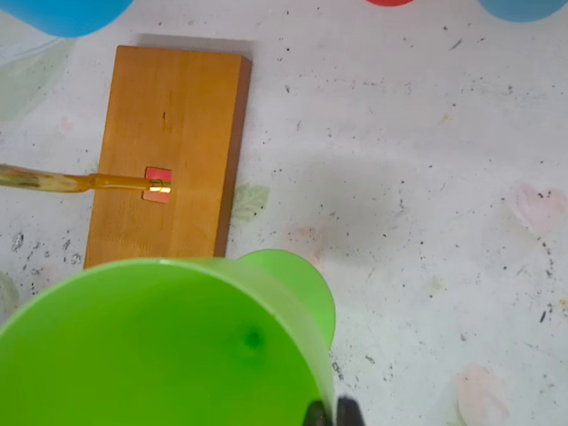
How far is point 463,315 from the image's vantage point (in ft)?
0.98

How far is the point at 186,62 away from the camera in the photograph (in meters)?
0.36

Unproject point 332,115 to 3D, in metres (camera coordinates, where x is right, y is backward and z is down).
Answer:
(0.039, -0.334, -0.072)

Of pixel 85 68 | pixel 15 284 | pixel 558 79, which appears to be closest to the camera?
pixel 558 79

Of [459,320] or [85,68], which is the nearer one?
[459,320]

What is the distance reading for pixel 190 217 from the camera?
1.171 ft

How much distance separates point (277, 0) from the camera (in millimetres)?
350

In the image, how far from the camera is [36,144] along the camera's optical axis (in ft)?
1.46

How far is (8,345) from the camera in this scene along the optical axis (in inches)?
4.21

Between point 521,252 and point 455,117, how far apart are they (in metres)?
0.10

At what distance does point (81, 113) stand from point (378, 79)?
280 millimetres

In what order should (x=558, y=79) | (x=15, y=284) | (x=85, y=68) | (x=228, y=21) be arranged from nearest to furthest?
(x=558, y=79) < (x=228, y=21) < (x=85, y=68) < (x=15, y=284)

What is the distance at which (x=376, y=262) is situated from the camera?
1.059 ft

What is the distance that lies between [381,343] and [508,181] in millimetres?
143

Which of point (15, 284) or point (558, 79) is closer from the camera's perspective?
point (558, 79)

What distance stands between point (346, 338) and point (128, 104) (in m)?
0.25

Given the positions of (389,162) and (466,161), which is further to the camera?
(389,162)

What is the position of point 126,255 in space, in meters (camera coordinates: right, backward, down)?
(-0.126, -0.379, 0.031)

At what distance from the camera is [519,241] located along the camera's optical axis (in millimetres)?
286

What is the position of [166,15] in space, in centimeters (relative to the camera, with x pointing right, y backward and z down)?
(-10.2, -38.9, -16.5)

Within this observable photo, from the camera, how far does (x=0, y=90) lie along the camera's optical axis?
461 mm

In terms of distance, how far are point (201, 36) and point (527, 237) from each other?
0.991 ft

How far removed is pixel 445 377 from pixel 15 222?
41.1cm
